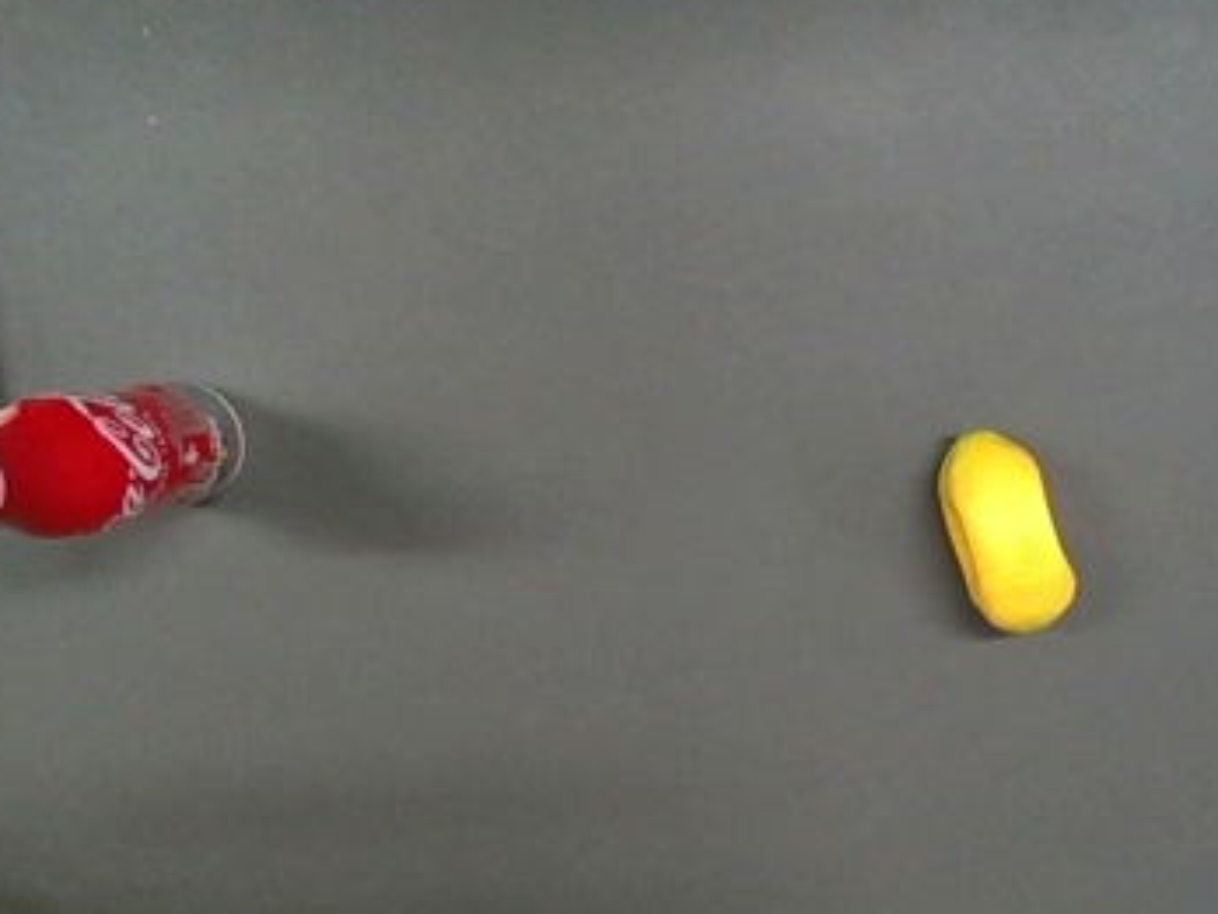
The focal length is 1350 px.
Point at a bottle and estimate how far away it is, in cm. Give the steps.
Position in the image: (57, 467)
Edges: (54, 397), (69, 533)
Size in pixels = √((69 - 54)² + (533 - 397)²) = 137 px
Physical size ≈ 4.8 cm
Depth = focal length × physical size / size in pixels = 1350 × 4.8 / 137 = 47.3 cm
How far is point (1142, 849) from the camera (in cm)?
61.5
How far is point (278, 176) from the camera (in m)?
0.56
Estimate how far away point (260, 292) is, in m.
0.57
